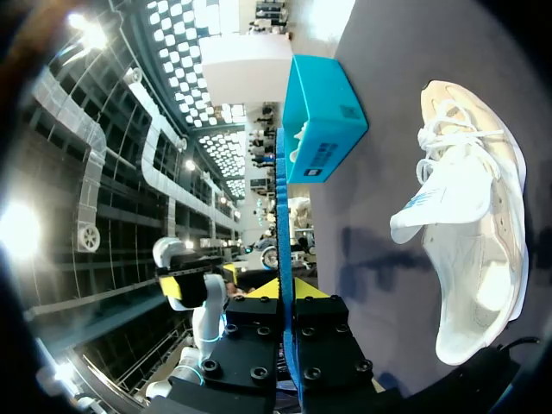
the spot at (158, 180) or the spot at (256, 213) nearer to camera -> the spot at (158, 180)
Does the spot at (211, 84) sit beyond the 6 feet mark from the camera? -> yes
distance from camera to the spot at (235, 163)? -> around 25.7 feet
Which one is less deep in the scene, the spot at (318, 234) or the spot at (375, 352)? -> the spot at (375, 352)
